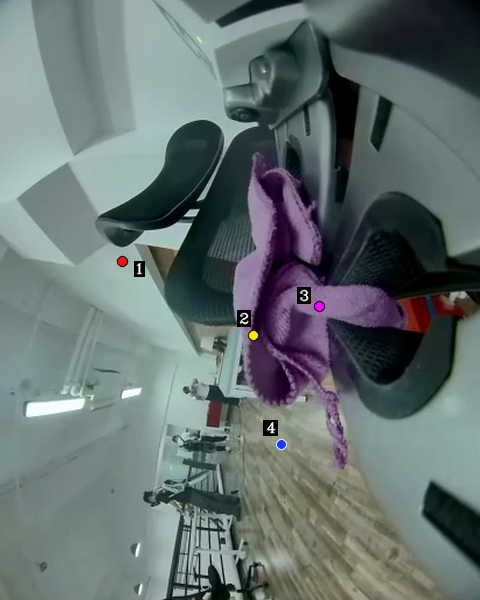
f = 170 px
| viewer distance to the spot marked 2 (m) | 0.098 |
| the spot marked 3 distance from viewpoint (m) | 0.089 |
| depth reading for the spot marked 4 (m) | 1.579 |
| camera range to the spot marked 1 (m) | 0.979 |
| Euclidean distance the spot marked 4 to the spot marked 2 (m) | 2.236 |
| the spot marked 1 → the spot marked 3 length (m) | 1.214 |
